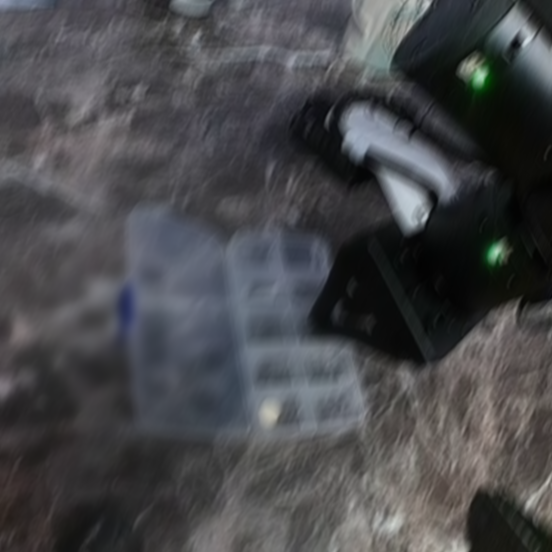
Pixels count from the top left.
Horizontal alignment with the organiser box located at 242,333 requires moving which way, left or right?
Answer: left
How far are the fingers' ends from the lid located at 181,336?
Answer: 20.2 centimeters
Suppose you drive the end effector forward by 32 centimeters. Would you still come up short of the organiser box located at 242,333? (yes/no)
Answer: no
